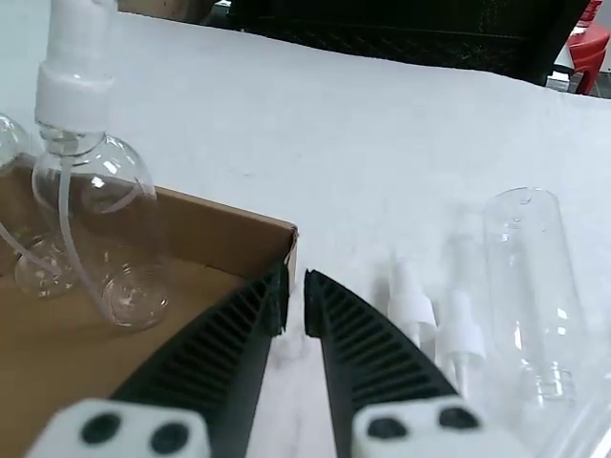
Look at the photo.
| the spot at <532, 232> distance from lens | 27 centimeters |
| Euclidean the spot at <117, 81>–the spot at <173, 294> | 22 centimeters |
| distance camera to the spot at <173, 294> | 23 centimeters |
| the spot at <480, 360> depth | 20 centimeters |
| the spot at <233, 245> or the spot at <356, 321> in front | The spot at <356, 321> |
